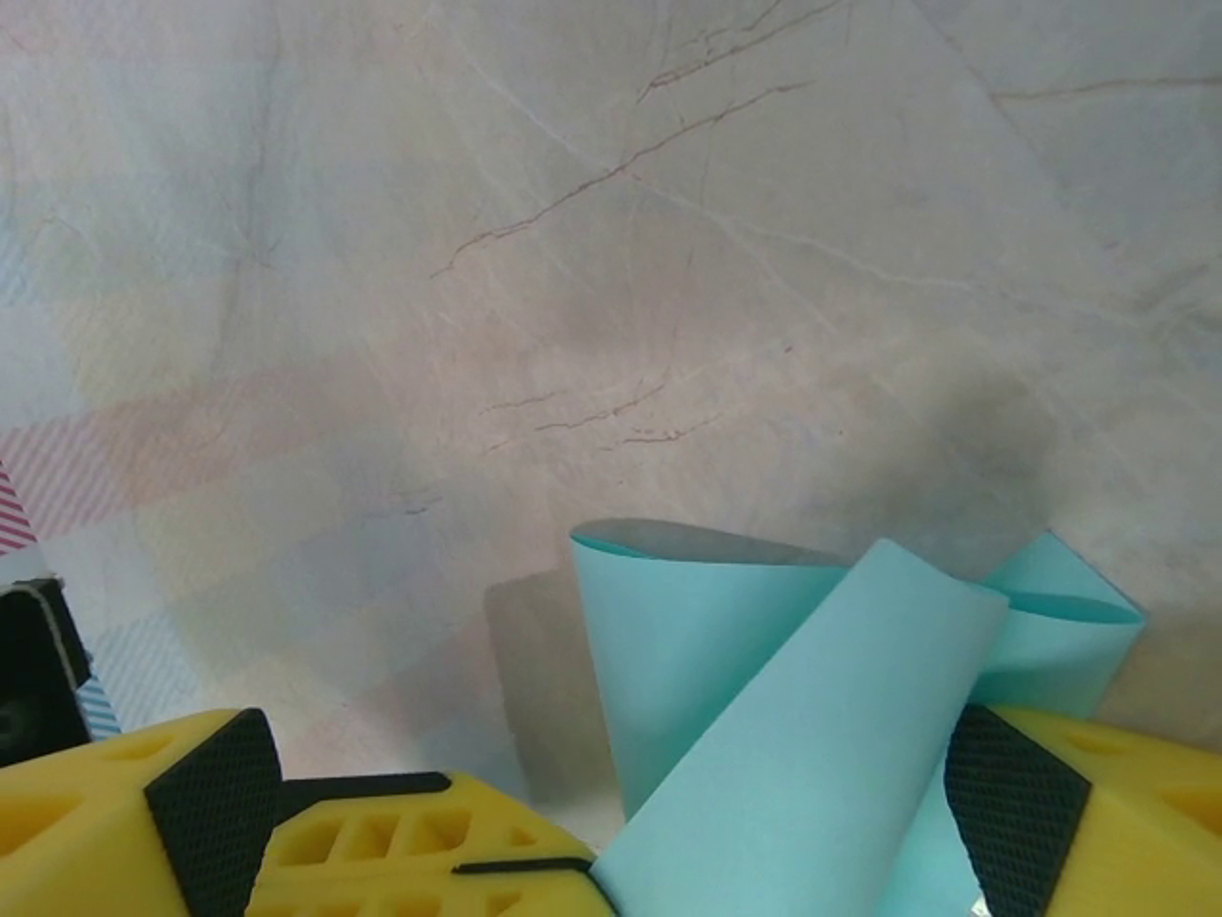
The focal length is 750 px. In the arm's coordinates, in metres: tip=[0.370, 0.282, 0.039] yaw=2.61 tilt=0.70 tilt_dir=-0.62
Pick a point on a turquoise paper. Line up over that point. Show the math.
Turquoise paper: at (783, 730)
Where the gripper would land: (723, 646)
Gap right in the image ≈ 0.016 m
Gap up in the image ≈ 0.002 m
Image right, in the arm's axes = (cos(yaw), sin(yaw)) = (cos(2.61), sin(2.61)) = (-0.862, 0.507)
Image up, in the arm's axes = (-sin(yaw), cos(yaw)) = (-0.507, -0.862)
Move = gap right * image right + gap up * image up = 0.016 * (-0.862, 0.507) + 0.002 * (-0.507, -0.862) = (-0.015, 0.006) m
Target = tip + move = (0.370, 0.282) + (-0.015, 0.006) = (0.355, 0.288) m
Distance to move = sqrt((-0.015)^2 + 0.006^2) = 0.016 m
Already lined up (within 0.02 m)? 0.016 < 0.02, so yes
